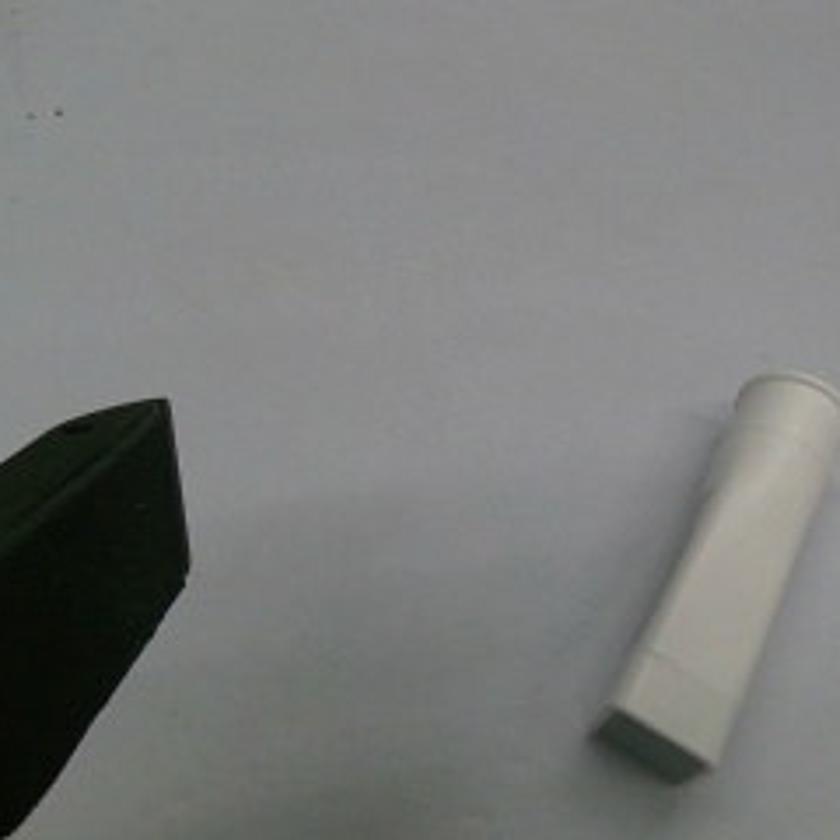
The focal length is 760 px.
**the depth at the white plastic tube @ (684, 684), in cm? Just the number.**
13.2

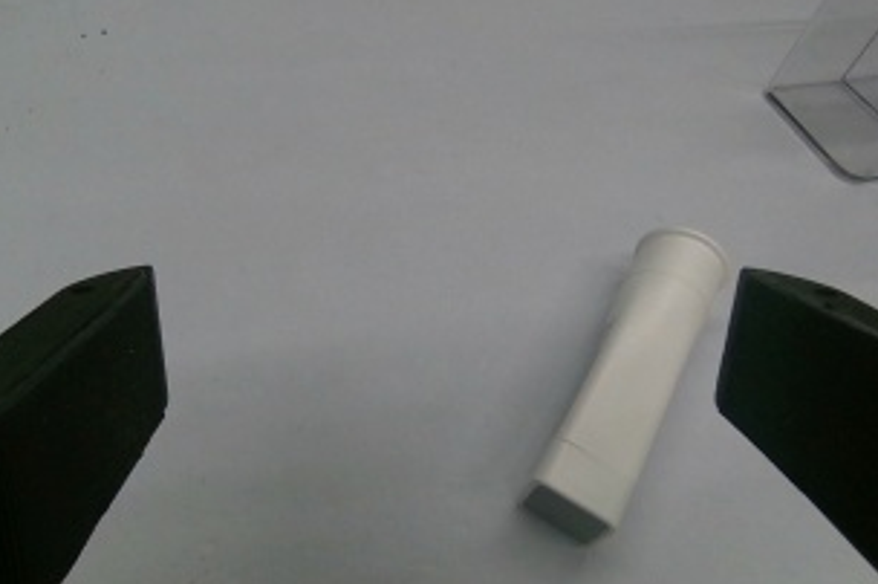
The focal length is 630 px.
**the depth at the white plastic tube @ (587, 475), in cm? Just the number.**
14.0

